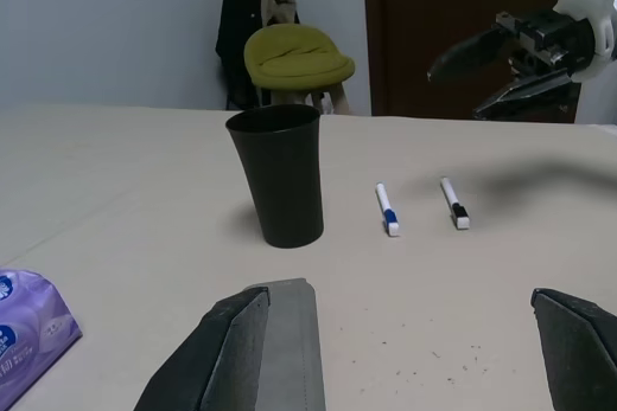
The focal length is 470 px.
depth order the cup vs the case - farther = The cup
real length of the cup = 13.1 cm
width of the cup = 6.4 cm
